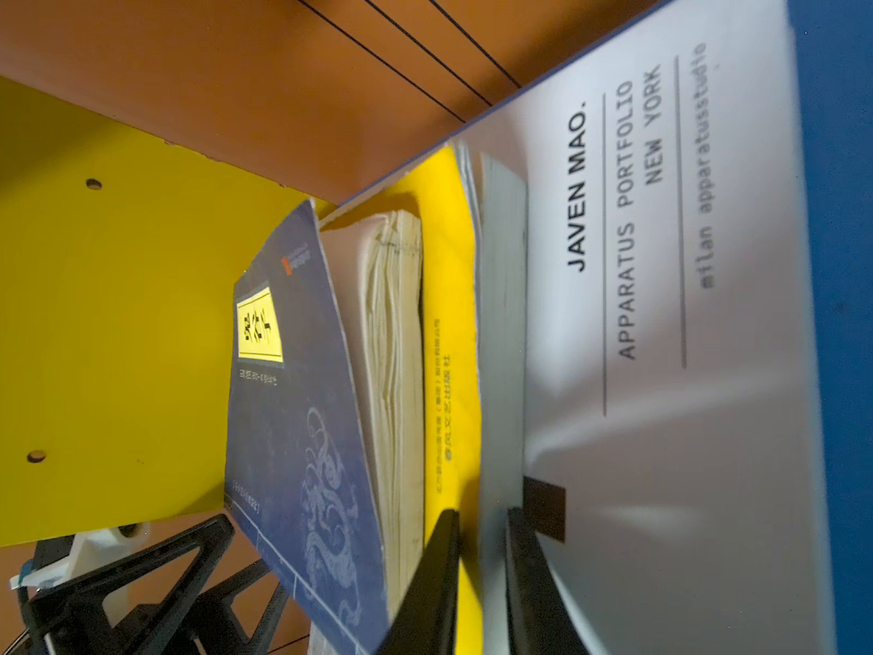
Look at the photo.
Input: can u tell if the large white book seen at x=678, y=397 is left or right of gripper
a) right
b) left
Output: a) right
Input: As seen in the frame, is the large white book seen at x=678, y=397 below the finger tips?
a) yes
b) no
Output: b) no
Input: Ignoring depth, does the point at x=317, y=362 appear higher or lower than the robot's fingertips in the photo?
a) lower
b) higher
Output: b) higher
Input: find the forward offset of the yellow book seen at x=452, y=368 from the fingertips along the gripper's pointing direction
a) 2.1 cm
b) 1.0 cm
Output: a) 2.1 cm
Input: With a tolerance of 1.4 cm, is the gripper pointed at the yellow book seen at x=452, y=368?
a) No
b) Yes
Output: a) No
